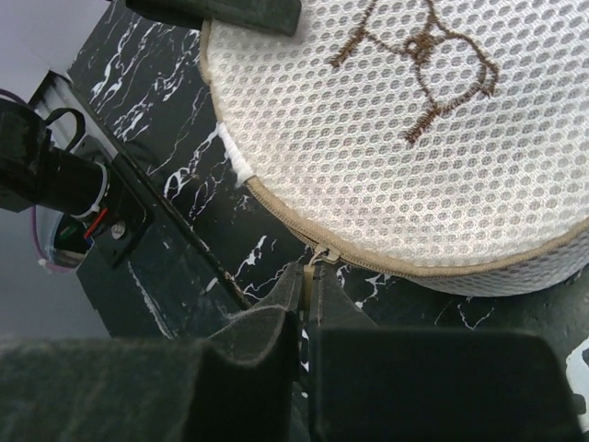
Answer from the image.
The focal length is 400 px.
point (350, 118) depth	0.144 m.
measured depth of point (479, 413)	0.028 m.
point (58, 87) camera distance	0.634 m.
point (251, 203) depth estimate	0.336 m.
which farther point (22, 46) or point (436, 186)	Point (22, 46).
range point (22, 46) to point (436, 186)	0.681 m.
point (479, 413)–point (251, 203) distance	0.313 m.
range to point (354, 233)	0.144 m.
